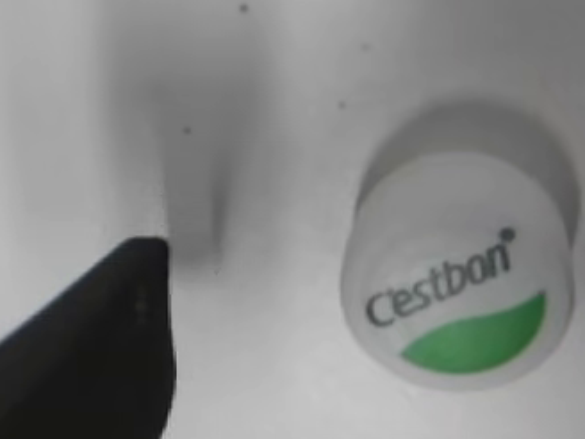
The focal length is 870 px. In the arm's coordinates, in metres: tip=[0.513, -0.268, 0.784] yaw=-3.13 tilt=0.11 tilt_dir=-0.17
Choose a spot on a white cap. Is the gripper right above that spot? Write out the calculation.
White cap: pixel (464, 268)
Where the gripper would land: (414, 302)
Error right in the image ≈ 0.007 m
Error up in the image ≈ 0.008 m
Image right, in the arm's axes = (cos(yaw), sin(yaw)) = (cos(-3.13), sin(-3.13)) = (-1.000, -0.012)
Image up, in the arm's axes = (-sin(yaw), cos(yaw)) = (0.012, -1.000)
Move = error right × image right + error up × image up = 0.007 × (-1.000, -0.012) + 0.008 × (0.012, -1.000) = (-0.007, -0.008) m
Goal = tip + move = (0.513, -0.268) + (-0.007, -0.008) = (0.506, -0.276) m
Distance to move = √((-0.007)² + (-0.008)²) = 0.011 m
Lined up (within 0.02 m)? 0.011 < 0.02, so yes
